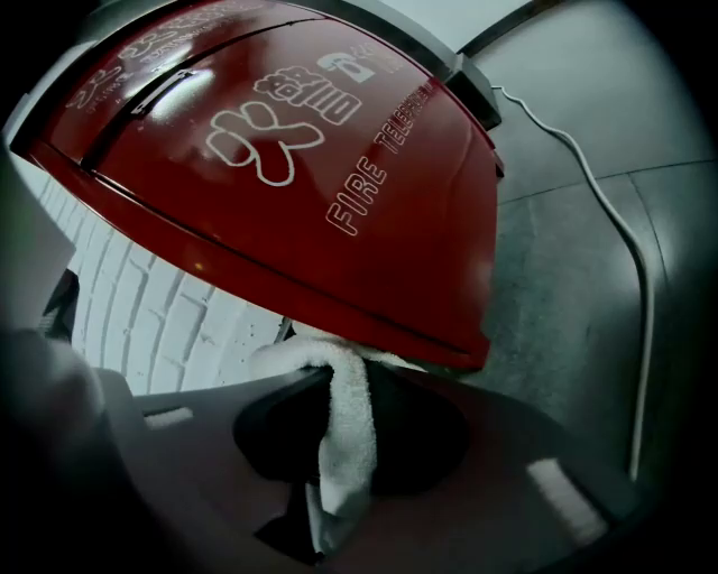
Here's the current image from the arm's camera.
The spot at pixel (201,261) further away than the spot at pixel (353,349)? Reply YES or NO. NO
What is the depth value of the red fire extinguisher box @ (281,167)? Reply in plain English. It's roughly 6.4 cm from the lens.
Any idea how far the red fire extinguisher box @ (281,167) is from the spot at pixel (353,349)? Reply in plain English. I get 9.3 cm.
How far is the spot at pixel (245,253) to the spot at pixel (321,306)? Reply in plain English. Straight line: 4.0 cm.
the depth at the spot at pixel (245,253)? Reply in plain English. The spot at pixel (245,253) sits about 6.1 cm away.
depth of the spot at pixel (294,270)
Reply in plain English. Maybe 7.0 cm.
